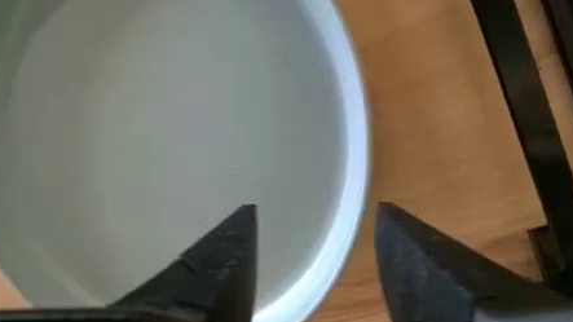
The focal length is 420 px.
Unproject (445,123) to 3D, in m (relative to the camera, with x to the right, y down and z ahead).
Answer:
(0.064, -0.015, 0.169)

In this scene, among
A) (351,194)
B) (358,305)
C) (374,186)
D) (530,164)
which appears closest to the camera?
(530,164)

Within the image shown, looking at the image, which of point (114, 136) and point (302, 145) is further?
point (114, 136)

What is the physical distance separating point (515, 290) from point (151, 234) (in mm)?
174

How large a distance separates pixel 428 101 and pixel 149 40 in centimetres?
12.4

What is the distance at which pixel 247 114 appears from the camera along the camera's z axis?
7.20 inches

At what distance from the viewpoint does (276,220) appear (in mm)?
184

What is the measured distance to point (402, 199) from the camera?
180mm

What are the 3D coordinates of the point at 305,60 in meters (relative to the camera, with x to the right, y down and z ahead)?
(0.008, -0.041, 0.168)

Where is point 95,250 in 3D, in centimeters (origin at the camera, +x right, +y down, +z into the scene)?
(-9.4, 4.4, 20.4)

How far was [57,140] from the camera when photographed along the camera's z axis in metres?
0.201

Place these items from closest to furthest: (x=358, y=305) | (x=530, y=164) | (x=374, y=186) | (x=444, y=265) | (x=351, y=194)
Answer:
(x=444, y=265) < (x=530, y=164) < (x=351, y=194) < (x=374, y=186) < (x=358, y=305)

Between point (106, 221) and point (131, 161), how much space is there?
0.033 metres

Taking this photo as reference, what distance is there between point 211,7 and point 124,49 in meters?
0.047

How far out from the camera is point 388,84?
0.171 meters

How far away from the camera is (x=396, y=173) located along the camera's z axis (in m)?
0.179

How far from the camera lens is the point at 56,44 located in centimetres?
18.8

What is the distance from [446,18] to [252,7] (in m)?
0.076

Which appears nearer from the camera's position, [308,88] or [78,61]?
[308,88]

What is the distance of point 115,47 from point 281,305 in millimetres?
136

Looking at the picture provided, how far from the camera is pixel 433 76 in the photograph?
16.6cm

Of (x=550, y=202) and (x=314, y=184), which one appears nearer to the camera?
(x=550, y=202)

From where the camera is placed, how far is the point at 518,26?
12.8 centimetres
